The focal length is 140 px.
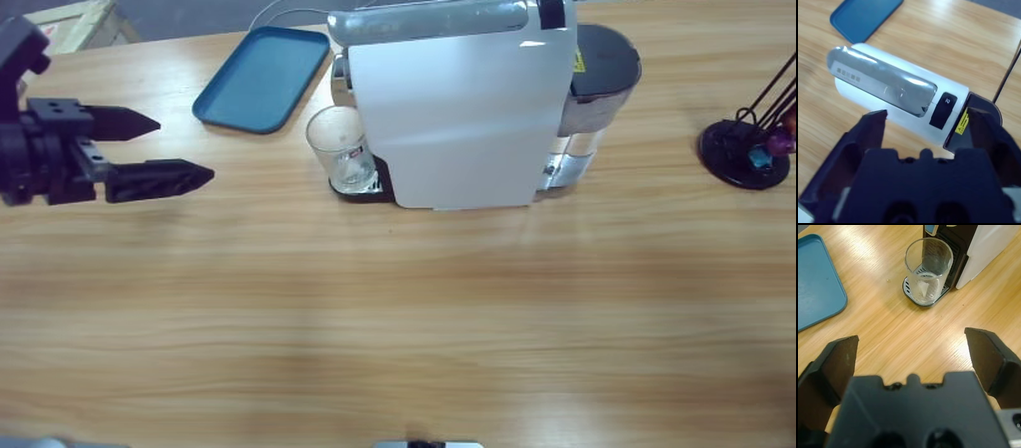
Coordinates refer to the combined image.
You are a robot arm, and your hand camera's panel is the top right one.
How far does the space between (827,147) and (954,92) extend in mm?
443

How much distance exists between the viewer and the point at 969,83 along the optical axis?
15.04 inches

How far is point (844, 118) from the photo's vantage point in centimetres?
45.9

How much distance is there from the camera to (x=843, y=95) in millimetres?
240

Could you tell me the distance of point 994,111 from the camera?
20.6 cm

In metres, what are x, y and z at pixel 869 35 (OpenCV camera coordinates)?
(-0.125, -0.241, 0.470)

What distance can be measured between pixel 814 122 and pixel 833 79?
0.497ft

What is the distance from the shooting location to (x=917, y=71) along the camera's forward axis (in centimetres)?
20.1

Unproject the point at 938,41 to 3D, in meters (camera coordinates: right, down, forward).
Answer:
(0.090, -0.212, 0.420)

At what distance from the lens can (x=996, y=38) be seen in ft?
1.25

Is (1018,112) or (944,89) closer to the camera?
(944,89)

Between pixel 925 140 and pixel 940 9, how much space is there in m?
0.41

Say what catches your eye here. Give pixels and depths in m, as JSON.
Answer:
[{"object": "black button", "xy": [942, 110], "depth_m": 0.175}, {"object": "coffee machine", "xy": [899, 100], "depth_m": 0.191}, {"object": "yellow warning sticker", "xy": [962, 122], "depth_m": 0.216}]

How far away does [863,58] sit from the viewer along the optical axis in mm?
210

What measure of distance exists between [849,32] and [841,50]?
339 mm

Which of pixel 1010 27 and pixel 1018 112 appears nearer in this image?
pixel 1018 112

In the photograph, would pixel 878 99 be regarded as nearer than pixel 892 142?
Yes

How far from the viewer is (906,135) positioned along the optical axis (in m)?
0.41
